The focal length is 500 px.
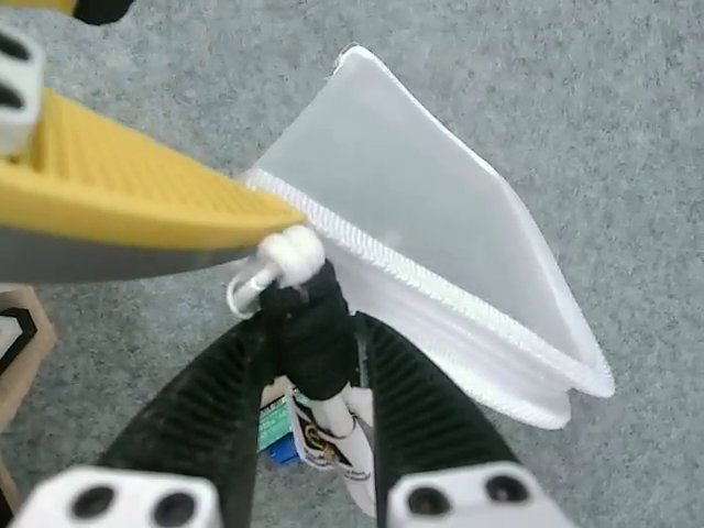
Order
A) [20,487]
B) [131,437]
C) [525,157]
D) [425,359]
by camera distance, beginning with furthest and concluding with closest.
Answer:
1. [525,157]
2. [20,487]
3. [425,359]
4. [131,437]

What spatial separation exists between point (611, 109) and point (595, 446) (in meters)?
0.23

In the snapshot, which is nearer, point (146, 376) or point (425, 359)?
point (425, 359)

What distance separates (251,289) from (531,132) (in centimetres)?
27.5

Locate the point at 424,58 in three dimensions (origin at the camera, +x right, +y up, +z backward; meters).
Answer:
(0.050, 0.129, -0.321)

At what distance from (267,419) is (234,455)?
203 mm

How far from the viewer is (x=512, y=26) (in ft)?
1.09

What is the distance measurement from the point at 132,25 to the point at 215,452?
277mm

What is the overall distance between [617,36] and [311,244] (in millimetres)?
336

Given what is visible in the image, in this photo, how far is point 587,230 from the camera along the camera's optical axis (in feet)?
1.12

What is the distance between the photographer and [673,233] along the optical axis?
355 mm

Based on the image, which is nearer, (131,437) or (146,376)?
(131,437)

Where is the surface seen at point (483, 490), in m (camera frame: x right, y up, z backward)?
(0.021, -0.035, -0.075)

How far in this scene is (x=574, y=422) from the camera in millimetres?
336

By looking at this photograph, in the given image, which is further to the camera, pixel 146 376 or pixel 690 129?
pixel 690 129

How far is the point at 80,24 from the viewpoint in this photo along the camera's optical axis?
27.9 cm

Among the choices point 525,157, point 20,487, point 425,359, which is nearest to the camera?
point 425,359

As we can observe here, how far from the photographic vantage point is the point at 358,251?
0.485 feet

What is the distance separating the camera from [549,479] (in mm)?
332

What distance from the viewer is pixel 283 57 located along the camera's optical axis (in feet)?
0.99

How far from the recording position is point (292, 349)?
0.12 metres

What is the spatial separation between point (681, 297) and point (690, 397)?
0.236ft

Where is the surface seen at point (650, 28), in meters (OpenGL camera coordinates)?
(0.215, 0.164, -0.354)
